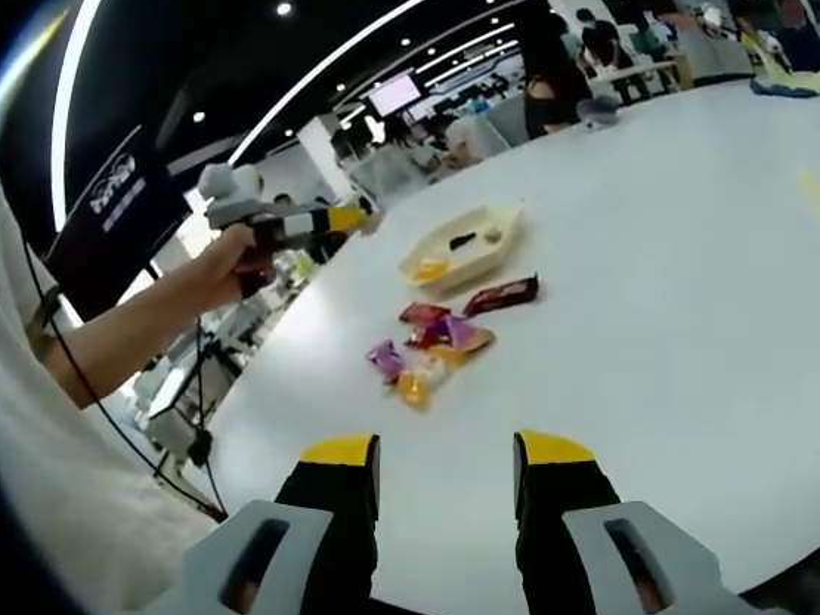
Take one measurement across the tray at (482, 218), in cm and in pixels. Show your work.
Physical span ≈ 18.8 cm
Edges: (408, 277), (519, 221)
Span in the image = √((519 − 408)² + (277 − 221)²) = 124 px
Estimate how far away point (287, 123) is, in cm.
445.1
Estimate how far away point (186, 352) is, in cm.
72.8
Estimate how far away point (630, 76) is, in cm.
223.1
